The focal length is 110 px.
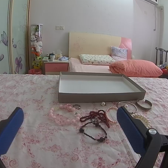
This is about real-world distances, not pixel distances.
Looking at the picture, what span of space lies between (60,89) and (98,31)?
2.258 m

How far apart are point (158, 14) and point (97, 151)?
12.372ft

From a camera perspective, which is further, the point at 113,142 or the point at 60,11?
the point at 60,11

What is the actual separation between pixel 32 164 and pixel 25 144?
5.0 centimetres

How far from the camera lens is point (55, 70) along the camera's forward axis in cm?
210.3

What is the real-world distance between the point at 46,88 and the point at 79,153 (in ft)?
0.968

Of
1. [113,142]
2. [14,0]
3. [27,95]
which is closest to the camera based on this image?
[113,142]

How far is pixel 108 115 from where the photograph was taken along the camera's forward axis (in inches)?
12.42

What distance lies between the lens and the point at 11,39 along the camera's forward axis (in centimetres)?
126.2

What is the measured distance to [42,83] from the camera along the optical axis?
0.465 metres

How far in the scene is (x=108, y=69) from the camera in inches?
72.27

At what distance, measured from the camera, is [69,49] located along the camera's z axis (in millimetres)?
2272

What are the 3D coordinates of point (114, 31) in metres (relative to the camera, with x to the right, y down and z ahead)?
(0.749, -1.194, 2.369)

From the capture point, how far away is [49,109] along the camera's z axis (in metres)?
0.310

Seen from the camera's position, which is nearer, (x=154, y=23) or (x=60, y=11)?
(x=60, y=11)

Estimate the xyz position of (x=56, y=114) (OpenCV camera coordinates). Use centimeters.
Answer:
(-7.5, 8.4, 29.7)

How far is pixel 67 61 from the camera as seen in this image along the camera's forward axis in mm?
2076
